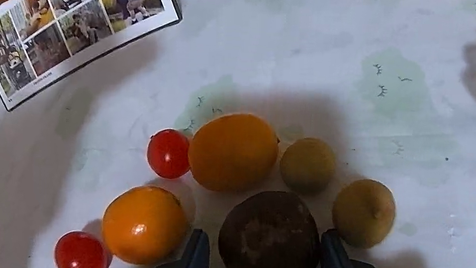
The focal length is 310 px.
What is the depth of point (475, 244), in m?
0.106
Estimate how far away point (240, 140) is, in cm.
13.7
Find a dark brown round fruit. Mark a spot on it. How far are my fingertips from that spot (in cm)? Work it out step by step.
Where the fingertips would meet: at (264, 246), depth ≈ 12.9 cm
Dark brown round fruit: at (268, 246), depth ≈ 10.8 cm
Ahead = object depth - fingertip depth = 10.8 - 12.9 = -2.1 cm
Right of the fingertips ≈ 0.1 cm
Down from the fingertips ≈ -0.6 cm
Straight-line distance = sqrt(ahead^2 + right^2 + down^2) = sqrt((-2.1)^2 + 0.1^2 + (-0.6)^2) = 2.2 cm
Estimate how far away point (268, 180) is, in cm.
15.3
